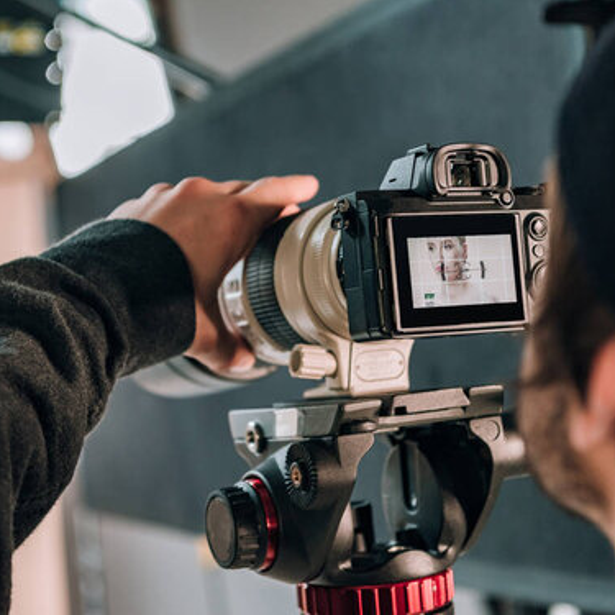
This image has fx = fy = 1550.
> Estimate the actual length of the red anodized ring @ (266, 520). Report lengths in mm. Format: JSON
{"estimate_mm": 51}
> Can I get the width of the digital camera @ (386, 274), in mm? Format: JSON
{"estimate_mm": 111}
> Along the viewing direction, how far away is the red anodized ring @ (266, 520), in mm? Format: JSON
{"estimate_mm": 879}
